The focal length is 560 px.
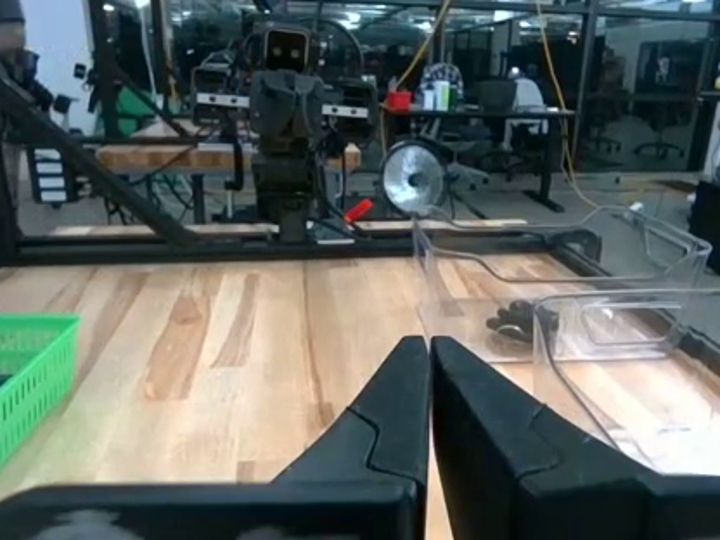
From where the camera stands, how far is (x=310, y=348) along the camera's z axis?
20.70 inches

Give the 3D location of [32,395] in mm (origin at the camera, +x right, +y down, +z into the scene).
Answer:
(-223, 85, 391)

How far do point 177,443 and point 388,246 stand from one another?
449 mm

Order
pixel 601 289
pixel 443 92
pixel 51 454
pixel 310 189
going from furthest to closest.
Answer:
pixel 443 92
pixel 310 189
pixel 601 289
pixel 51 454

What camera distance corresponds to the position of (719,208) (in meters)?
3.276

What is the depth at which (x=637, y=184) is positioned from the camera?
5249mm

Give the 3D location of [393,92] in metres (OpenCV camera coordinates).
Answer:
(0.269, -1.388, 4.398)

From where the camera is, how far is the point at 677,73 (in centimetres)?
486.7

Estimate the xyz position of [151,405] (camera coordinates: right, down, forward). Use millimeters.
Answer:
(-158, 103, 435)

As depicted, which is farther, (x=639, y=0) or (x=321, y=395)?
(x=639, y=0)

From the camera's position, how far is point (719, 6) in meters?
4.657

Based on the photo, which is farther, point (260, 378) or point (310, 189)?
point (310, 189)

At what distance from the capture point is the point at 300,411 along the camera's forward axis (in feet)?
1.414

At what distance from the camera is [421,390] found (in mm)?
80

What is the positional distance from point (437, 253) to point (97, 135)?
1.465 meters

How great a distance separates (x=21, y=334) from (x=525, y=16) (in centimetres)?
506.2

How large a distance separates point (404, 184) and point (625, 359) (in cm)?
356.2

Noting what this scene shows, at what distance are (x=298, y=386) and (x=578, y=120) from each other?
17.256 feet

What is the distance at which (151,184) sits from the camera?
176.3cm

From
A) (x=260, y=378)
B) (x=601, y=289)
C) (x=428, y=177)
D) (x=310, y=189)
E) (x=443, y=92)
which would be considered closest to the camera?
(x=260, y=378)

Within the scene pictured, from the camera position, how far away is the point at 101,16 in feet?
5.582

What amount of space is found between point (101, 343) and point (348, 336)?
0.229 meters

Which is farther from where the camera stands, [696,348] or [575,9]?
[575,9]
